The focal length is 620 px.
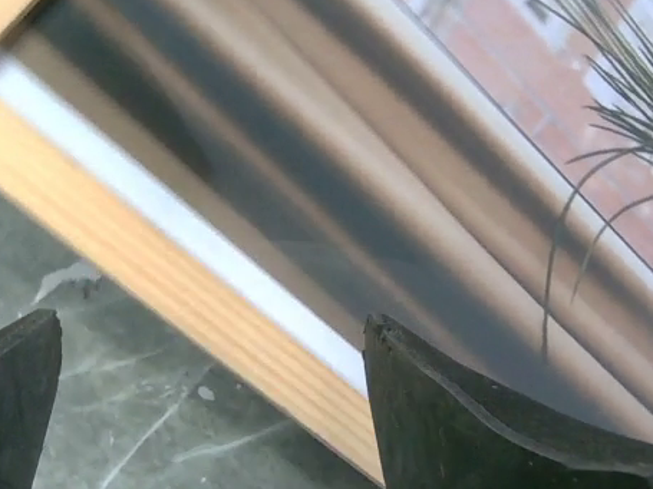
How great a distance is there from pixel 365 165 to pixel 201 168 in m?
0.062

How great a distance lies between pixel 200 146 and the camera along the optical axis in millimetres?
199

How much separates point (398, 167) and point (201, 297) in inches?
3.58

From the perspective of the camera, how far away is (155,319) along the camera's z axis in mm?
282

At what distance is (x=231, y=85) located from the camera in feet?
0.679

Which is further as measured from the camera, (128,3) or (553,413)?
(128,3)

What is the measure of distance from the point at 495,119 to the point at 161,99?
5.33 inches

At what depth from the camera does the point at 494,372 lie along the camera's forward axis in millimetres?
249

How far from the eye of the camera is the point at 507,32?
266 mm

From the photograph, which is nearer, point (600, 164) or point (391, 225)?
point (391, 225)

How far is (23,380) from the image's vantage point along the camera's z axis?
4.55 inches

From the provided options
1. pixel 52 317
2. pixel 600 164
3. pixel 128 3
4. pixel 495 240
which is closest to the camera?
pixel 52 317

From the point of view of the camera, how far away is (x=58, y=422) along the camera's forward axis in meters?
0.262

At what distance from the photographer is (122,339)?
0.276m

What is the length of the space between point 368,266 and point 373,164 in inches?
1.46

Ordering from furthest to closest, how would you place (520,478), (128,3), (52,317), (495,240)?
(495,240) > (128,3) > (52,317) > (520,478)

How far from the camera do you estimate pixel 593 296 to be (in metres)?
0.278

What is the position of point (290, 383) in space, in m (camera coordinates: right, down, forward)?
(-0.012, 0.045, 0.203)

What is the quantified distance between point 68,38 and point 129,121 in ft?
0.102

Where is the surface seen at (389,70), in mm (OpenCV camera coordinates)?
(22, -65, 238)

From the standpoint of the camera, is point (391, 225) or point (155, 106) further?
point (391, 225)

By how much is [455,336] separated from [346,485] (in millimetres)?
99

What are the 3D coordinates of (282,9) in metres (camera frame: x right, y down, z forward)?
(-0.016, -0.083, 0.219)
